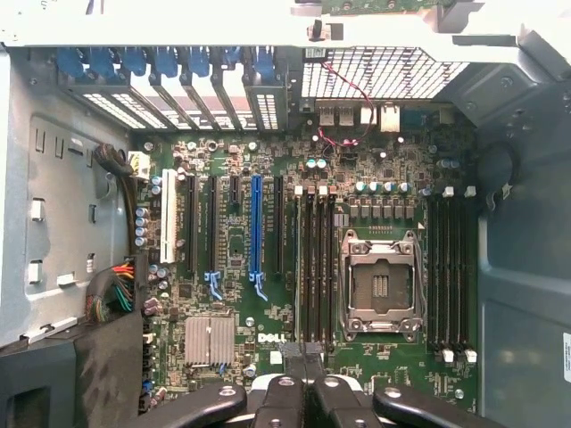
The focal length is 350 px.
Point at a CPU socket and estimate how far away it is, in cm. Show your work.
Position in the image: (379, 294)
Edges: (380, 332), (381, 241)
Size in pixels = √((381 − 380)² + (332 − 241)²) = 91 px
Actual size ≈ 8.4 cm
Depth = focal length × actual size / size in pixels = 350 × 8.4 / 91 = 32.3 cm
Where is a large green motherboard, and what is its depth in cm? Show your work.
Position in the image: (319, 192)
Edges: (156, 264), (475, 259)
Size in pixels = √((475 − 156)² + (264 − 259)²) = 319 px
Actual size ≈ 30.2 cm
Depth = focal length × actual size / size in pixels = 350 × 30.2 / 319 = 33.1 cm
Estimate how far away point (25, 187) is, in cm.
20.6
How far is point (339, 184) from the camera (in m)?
0.34
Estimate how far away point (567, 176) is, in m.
0.23
